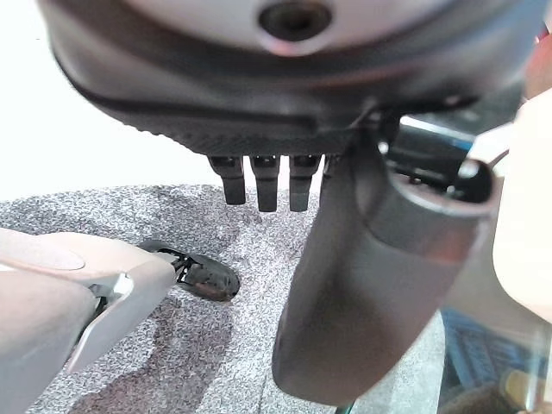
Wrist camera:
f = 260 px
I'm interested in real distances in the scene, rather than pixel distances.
Kindly provide the distance between the point at (228, 277) and the point at (130, 362). Approx. 7.9 inches
camera to the point at (18, 316) distance pls Approx. 4.4 inches
Which one is more in the foreground, the point at (213, 297) or the point at (446, 254)? The point at (446, 254)
Which of the point at (228, 277) or the point at (352, 97) is the shorter distance from the camera? The point at (352, 97)
